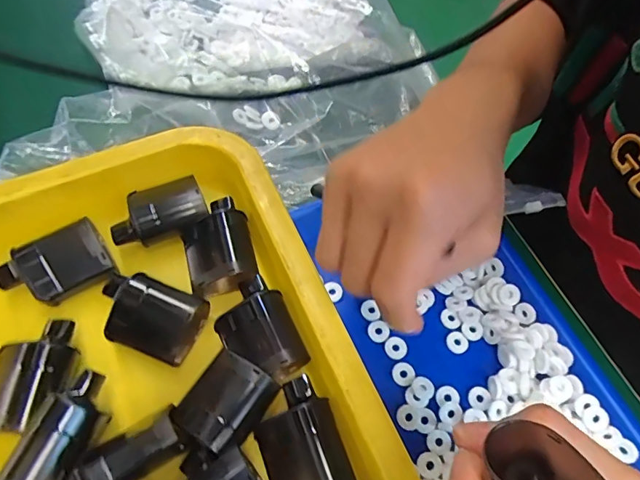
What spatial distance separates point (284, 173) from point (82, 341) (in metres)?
0.166

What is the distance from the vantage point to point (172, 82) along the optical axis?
1.208ft

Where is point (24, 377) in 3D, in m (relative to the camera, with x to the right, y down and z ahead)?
(-0.139, 0.065, 0.214)

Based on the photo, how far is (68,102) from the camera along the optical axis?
296mm

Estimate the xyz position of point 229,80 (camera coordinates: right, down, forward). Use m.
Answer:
(-0.074, -0.132, 0.376)

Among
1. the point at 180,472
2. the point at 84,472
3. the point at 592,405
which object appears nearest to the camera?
the point at 84,472

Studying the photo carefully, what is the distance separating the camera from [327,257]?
0.215 metres

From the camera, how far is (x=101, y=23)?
1.250 ft

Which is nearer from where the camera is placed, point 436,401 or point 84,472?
point 84,472

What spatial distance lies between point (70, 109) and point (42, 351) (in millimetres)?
162

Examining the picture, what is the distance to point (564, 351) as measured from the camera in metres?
0.251

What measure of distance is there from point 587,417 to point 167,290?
24.1 cm

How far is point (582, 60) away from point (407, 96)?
5.22 inches

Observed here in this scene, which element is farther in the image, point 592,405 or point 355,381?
point 592,405

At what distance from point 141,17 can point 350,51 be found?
0.189 metres

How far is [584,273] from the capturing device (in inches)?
19.11

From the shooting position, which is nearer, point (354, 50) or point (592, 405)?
point (592, 405)

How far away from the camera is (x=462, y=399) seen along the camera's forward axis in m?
0.256

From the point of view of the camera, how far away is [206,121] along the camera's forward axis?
1.155ft

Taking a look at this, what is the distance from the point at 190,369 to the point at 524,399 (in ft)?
0.623

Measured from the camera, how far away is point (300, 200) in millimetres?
324

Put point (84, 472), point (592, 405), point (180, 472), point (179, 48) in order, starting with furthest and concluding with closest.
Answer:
point (179, 48) → point (592, 405) → point (180, 472) → point (84, 472)

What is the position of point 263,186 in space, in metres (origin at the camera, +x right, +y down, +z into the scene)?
(-0.032, -0.030, 0.254)
